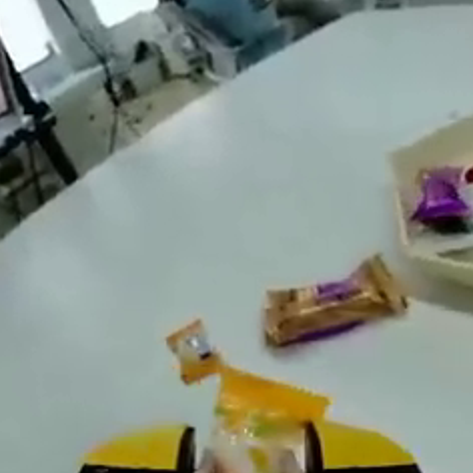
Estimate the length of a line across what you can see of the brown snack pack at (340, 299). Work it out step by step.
Real size ≈ 8.2 cm
Endpoints: (264, 324), (396, 281)
Size in pixels = √((396 - 264)² + (324 - 281)²) = 139 px
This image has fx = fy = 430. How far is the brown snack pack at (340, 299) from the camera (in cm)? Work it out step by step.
Distance from the camera = focal length · real size / size in pixels = 430 · 8.2 / 139 = 25.4 cm
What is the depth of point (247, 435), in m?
0.119
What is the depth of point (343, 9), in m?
2.157
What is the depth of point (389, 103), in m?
0.464
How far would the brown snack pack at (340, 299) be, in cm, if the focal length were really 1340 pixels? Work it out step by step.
Distance from the camera = focal length · real size / size in pixels = 1340 · 8.2 / 139 = 79.1 cm
